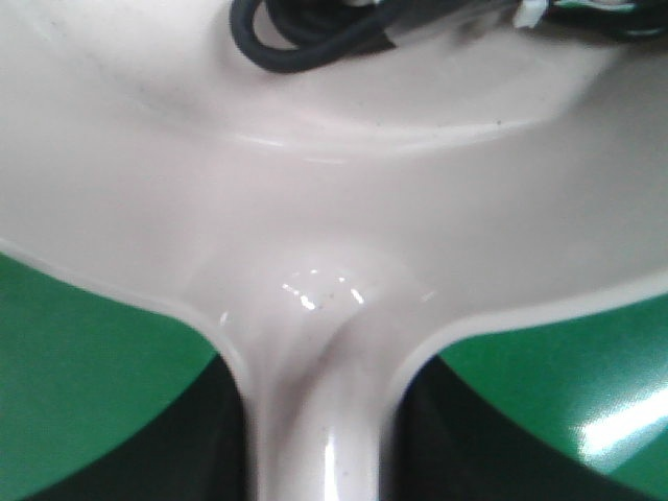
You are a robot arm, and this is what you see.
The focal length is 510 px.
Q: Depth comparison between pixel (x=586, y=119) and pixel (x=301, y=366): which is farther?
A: Pixel (x=586, y=119).
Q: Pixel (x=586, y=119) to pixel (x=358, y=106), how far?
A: 2.3 inches.
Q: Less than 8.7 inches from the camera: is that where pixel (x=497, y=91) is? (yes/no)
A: Yes.
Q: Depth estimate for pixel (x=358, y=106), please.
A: 5.6 inches.
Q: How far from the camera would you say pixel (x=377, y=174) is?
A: 5.4 inches.
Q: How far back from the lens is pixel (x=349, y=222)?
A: 4.9 inches.
